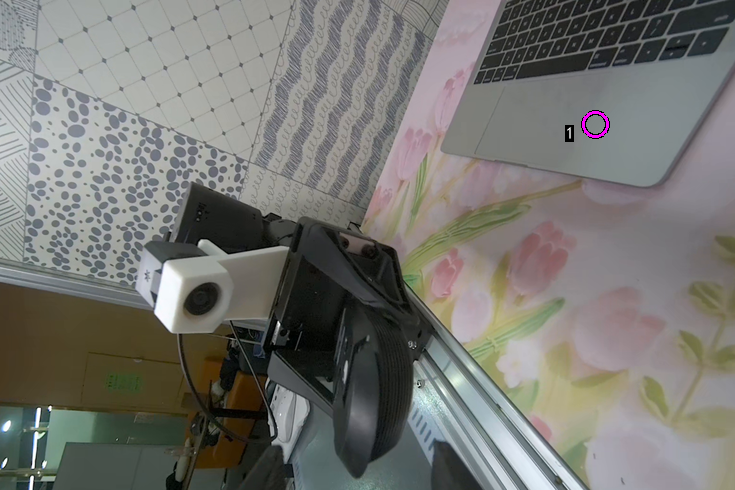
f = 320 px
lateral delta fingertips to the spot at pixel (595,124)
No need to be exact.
right 22cm
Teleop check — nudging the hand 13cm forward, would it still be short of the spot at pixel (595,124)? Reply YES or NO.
YES
